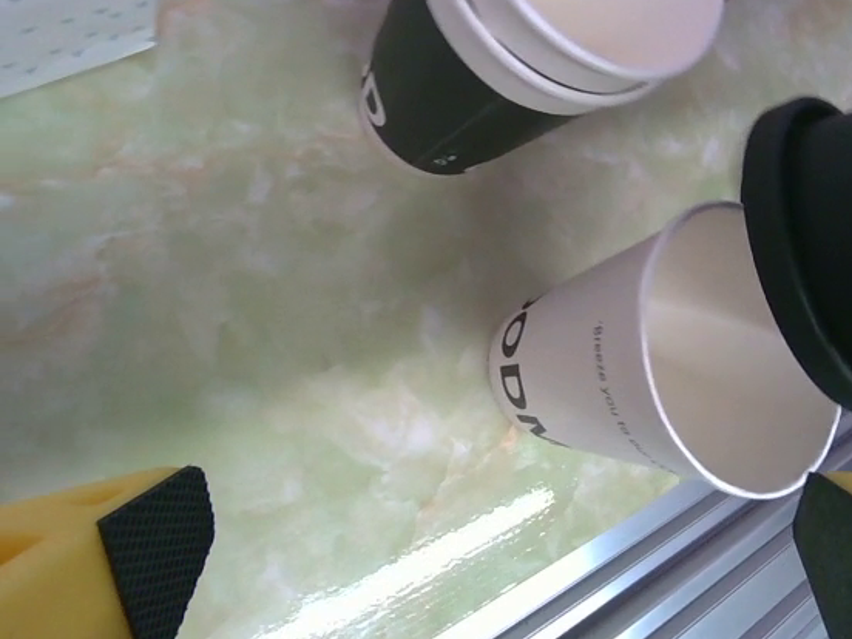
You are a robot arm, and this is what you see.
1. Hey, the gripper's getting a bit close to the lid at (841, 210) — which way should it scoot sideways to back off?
left
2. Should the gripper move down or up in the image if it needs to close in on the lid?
up
